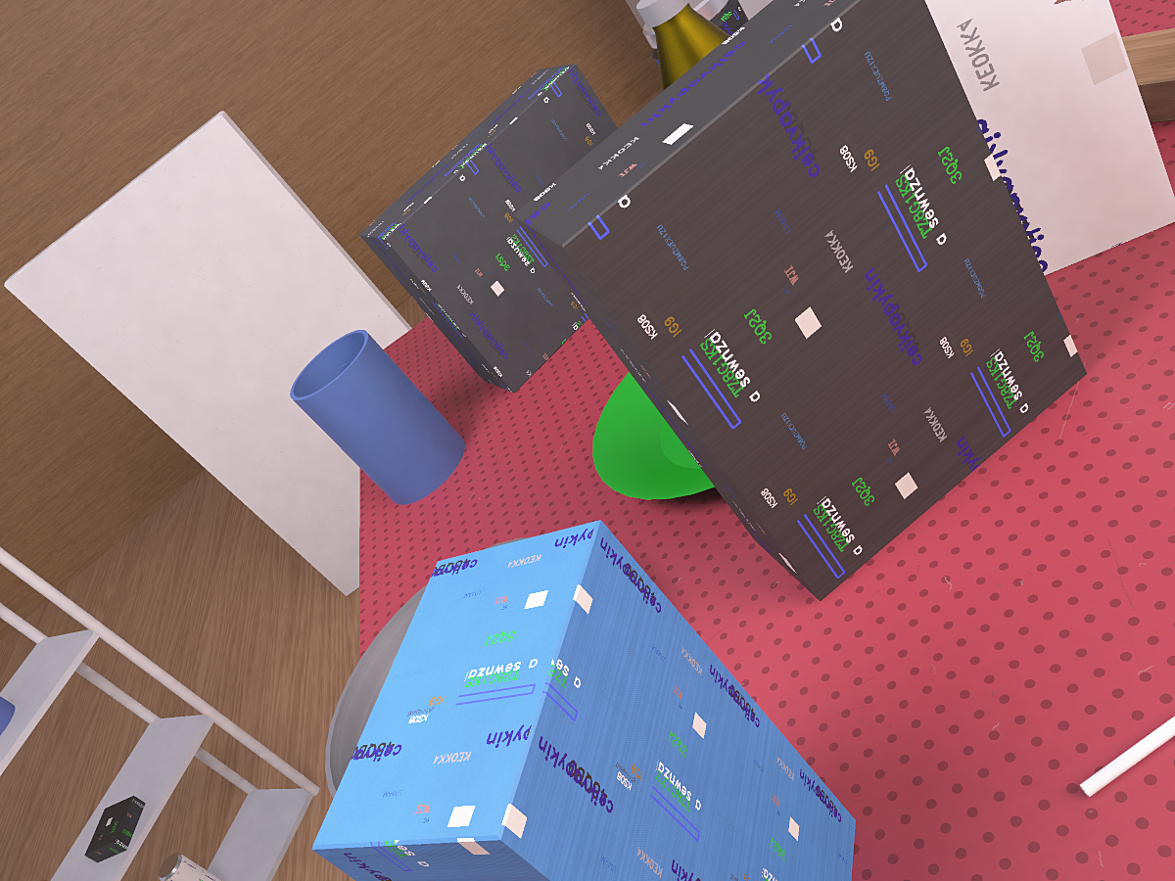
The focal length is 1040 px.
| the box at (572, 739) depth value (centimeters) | 25.7 |
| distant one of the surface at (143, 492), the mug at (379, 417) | surface at (143, 492) |
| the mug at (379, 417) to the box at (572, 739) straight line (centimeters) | 47.9 |
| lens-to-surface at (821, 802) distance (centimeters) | 35.8 |
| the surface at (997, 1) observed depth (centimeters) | 44.7 |
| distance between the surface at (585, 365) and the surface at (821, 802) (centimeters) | 43.4 |
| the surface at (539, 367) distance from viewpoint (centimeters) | 78.3 |
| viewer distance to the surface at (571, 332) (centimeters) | 79.0 |
